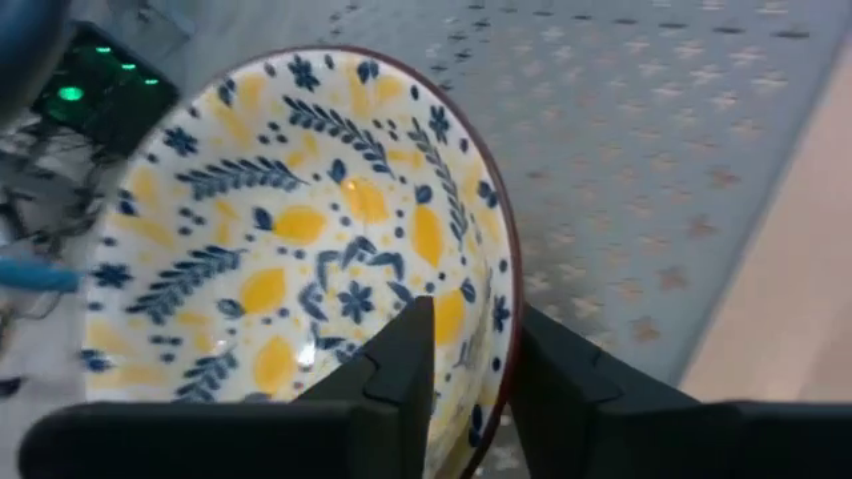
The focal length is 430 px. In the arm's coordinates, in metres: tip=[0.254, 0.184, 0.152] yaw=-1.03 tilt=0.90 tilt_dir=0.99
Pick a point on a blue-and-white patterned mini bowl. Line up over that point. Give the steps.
Blue-and-white patterned mini bowl: pixel (309, 208)
Going straight down, the gripper lands at: (588, 386)
Offset right in the image: about -0.075 m
Offset up in the image: about 0.059 m
Image right, in the arm's axes = (cos(yaw), sin(yaw)) = (cos(-1.03), sin(-1.03)) = (0.515, -0.857)
Image up, in the arm's axes = (-sin(yaw), cos(yaw)) = (0.857, 0.515)
Move = offset right * image right + offset up * image up = -0.075 * (0.515, -0.857) + 0.059 * (0.857, 0.515) = (0.012, 0.095) m
Target = tip + move = (0.254, 0.184) + (0.012, 0.095) = (0.266, 0.279) m
Distance to move = sqrt(0.012^2 + 0.095^2) = 0.096 m
Lined up before the move (within 0.02 m)? 0.096 >= 0.02, so no
